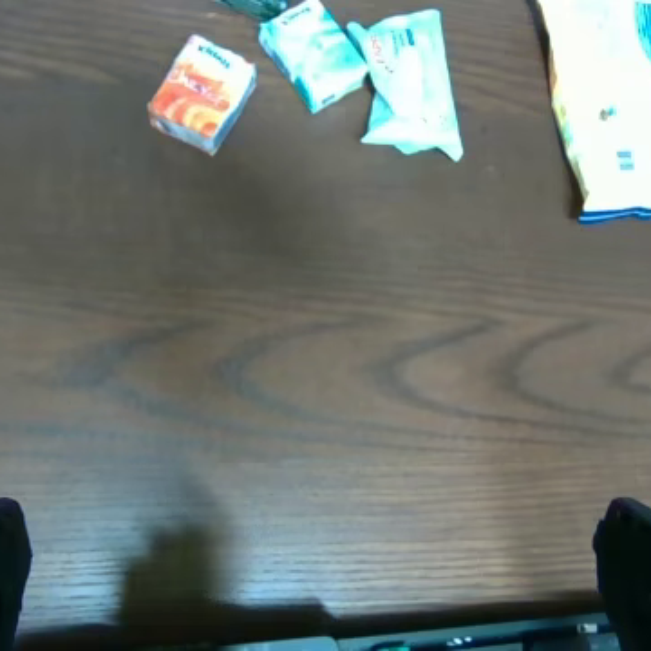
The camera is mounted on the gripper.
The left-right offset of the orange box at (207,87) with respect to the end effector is 7.0 centimeters to the left.
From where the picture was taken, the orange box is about 41.8 centimeters away.
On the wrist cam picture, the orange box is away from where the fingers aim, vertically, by 4.2 centimeters up.
